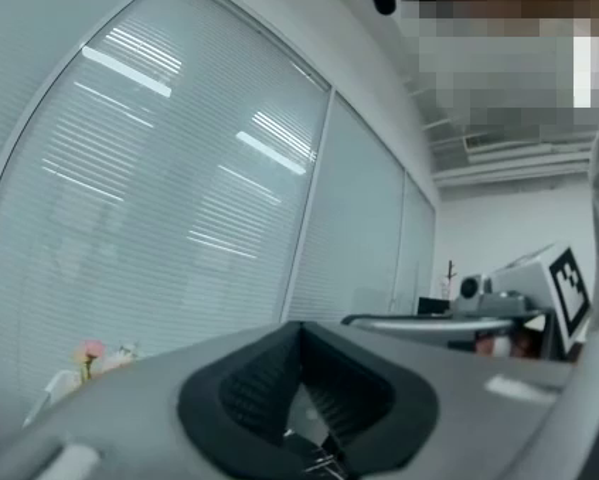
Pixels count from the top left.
Camera-to-surface at column 234, row 30 range?
A) 8.8 inches
B) 15.8 inches
C) 28.4 inches
D) 4.9 inches
-> C) 28.4 inches
distance camera the surface at column 300, row 312
A) 19.4 inches
B) 28.0 inches
C) 40.4 inches
D) 58.4 inches
-> C) 40.4 inches
In three-dimensional space, how far apart are the surface at column 349, row 286 and the surface at column 341, row 136?
A) 58.6 inches
B) 36.6 inches
C) 93.7 inches
-> B) 36.6 inches
What is the distance between the surface at column 448, row 129 and the surface at column 118, row 112, measured point to point?
A) 130.1 inches
B) 447.5 inches
C) 829.9 inches
D) 241.3 inches
-> A) 130.1 inches
How do the surface at column 307, row 227 and the surface at column 118, row 112 compare, which is closer to the camera?
A) the surface at column 118, row 112
B) the surface at column 307, row 227
-> A) the surface at column 118, row 112
Kindly provide the distance between the surface at column 300, row 312 and the surface at column 234, row 30.
A) 32.6 inches
B) 56.5 inches
C) 98.1 inches
-> B) 56.5 inches
